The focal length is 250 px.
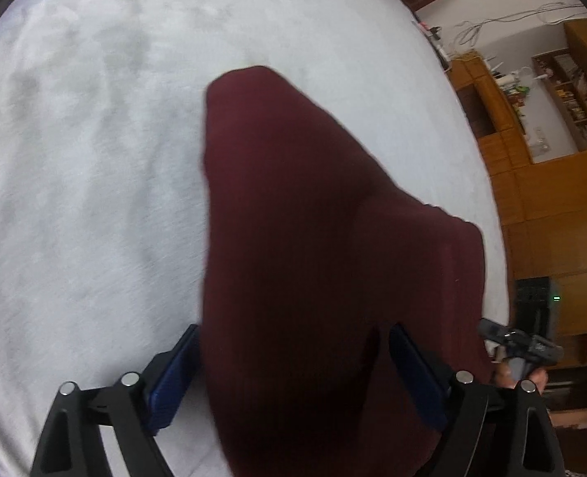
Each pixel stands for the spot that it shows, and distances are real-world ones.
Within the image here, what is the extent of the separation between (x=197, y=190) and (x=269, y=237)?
0.047m

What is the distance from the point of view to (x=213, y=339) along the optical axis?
100mm

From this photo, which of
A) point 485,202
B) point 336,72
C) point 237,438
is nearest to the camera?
point 237,438

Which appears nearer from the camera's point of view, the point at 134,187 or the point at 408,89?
the point at 134,187

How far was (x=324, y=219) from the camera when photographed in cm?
13.6

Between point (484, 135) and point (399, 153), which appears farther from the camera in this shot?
point (484, 135)

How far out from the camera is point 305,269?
0.122 metres

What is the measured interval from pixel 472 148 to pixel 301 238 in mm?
700

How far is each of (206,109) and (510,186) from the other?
188.5 centimetres

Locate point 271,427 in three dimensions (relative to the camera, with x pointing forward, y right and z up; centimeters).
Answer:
(9.4, -1.1, -8.7)

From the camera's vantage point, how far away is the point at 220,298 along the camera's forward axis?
0.105 metres

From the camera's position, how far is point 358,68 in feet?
0.929

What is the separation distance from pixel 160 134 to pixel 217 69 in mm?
76

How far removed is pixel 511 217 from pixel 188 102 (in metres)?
1.808

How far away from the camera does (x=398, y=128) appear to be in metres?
0.286

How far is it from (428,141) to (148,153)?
1.234 ft

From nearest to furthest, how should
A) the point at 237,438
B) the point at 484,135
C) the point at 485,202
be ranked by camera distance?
1. the point at 237,438
2. the point at 485,202
3. the point at 484,135

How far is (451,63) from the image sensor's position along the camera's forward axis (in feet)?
5.058

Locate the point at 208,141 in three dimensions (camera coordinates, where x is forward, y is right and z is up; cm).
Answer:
(12.5, -4.5, 5.3)

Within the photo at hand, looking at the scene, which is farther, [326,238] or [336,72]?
[336,72]

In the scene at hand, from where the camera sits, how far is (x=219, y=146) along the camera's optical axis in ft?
0.401

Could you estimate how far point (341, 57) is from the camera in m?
0.269

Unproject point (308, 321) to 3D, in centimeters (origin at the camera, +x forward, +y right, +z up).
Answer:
(11.6, 0.7, -3.9)
